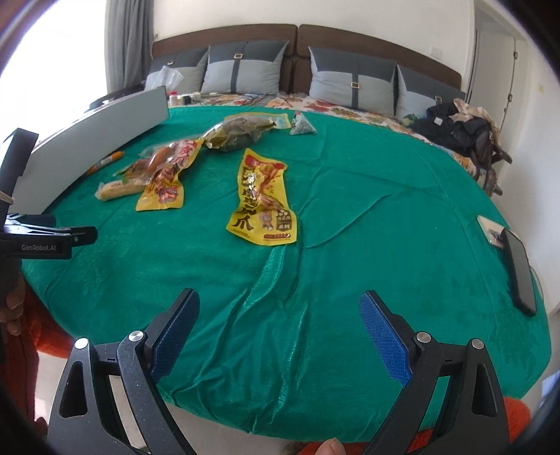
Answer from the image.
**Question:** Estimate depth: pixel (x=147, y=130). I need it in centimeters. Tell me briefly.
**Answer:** Pixel (x=147, y=130) lies at roughly 42.0 centimeters from the camera.

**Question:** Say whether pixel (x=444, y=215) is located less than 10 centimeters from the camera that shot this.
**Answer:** No

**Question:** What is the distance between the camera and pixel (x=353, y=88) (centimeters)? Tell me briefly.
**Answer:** Pixel (x=353, y=88) appears at a camera distance of 103.9 centimeters.

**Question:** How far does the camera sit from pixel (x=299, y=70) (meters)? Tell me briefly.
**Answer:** Pixel (x=299, y=70) has a depth from the camera of 1.173 meters.

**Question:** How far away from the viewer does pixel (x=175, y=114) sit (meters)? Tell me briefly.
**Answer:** The distance between the lens and pixel (x=175, y=114) is 0.563 meters.

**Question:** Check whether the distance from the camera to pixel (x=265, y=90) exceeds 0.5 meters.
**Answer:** Yes

